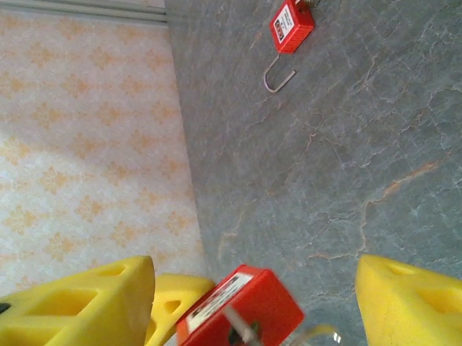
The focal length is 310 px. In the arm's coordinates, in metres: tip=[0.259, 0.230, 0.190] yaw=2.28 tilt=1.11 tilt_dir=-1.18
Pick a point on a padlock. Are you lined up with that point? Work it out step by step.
Padlock: at (292, 24)
Where the gripper would land, going straight down: right of the picture
Offset right in the picture ~ -0.191 m
Offset up in the picture ~ 0.126 m
Picture right, in the arm's axes = (cos(yaw), sin(yaw)) = (cos(2.28), sin(2.28)) = (-0.651, 0.759)
Picture up, in the arm's axes = (-sin(yaw), cos(yaw)) = (-0.759, -0.651)
Move = offset right * picture right + offset up * picture up = -0.191 * (-0.651, 0.759) + 0.126 * (-0.759, -0.651) = (0.029, -0.227) m
Goal = tip + move = (0.259, 0.230) + (0.029, -0.227) = (0.288, 0.003) m
Length of the move = sqrt(0.029**2 + (-0.227)**2) = 0.229 m
Lined up (within 0.02 m)? 0.229 >= 0.02, so no
